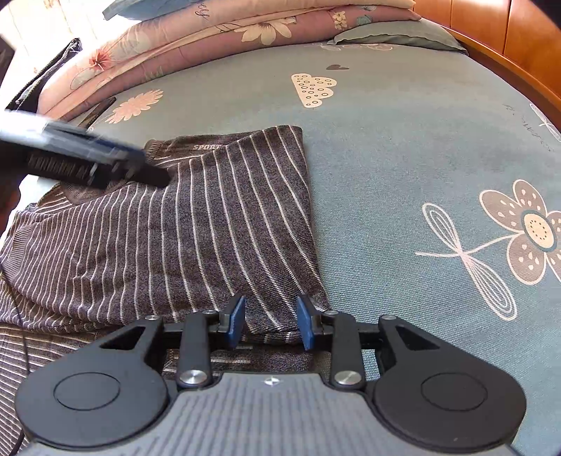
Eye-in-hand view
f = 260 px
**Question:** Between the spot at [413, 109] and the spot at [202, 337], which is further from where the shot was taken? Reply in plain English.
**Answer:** I think the spot at [413, 109].

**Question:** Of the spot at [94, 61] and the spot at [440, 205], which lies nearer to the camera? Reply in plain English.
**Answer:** The spot at [440, 205], it seems.

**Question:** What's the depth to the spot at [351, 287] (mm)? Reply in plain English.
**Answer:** Depth: 175 millimetres.

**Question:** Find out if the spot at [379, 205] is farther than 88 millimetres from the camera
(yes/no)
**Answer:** Yes.

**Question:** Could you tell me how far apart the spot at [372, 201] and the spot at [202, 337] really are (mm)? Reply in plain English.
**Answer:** roughly 185 millimetres

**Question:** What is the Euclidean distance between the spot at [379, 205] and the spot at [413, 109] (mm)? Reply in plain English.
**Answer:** Roughly 193 millimetres.

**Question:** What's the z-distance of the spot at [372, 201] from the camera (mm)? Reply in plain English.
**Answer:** I'd say 212 millimetres.

